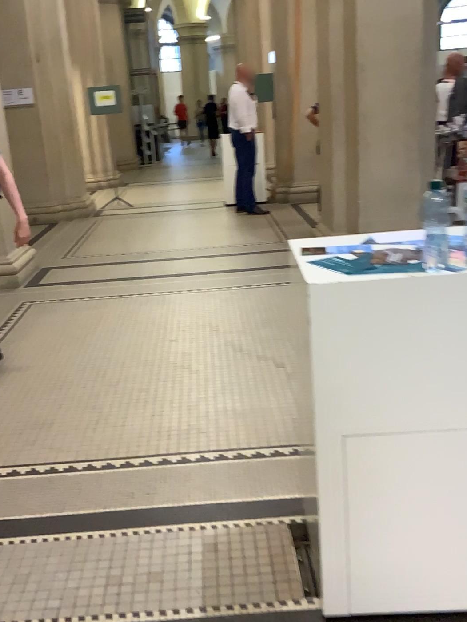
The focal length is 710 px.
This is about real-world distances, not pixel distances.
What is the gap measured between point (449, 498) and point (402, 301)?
0.56 m

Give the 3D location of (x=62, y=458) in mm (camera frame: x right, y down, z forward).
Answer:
(-739, 639, 3060)

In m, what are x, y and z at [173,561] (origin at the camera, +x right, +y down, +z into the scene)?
(-0.20, 0.82, 2.34)

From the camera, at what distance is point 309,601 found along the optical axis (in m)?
2.11

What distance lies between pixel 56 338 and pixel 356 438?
3122mm

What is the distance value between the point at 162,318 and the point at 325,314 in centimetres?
322

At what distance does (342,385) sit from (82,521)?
1285mm

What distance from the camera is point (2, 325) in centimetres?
489

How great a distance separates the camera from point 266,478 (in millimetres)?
2800

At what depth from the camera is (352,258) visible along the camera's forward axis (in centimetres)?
194

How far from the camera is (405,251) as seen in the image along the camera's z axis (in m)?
1.97

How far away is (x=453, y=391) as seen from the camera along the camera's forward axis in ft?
5.92

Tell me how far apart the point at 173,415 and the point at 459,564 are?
1.74 metres

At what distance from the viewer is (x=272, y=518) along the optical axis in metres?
2.55

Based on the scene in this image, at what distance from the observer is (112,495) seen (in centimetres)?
275

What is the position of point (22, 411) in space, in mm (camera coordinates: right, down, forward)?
(-1064, 510, 3558)

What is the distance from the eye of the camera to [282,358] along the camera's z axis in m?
4.07
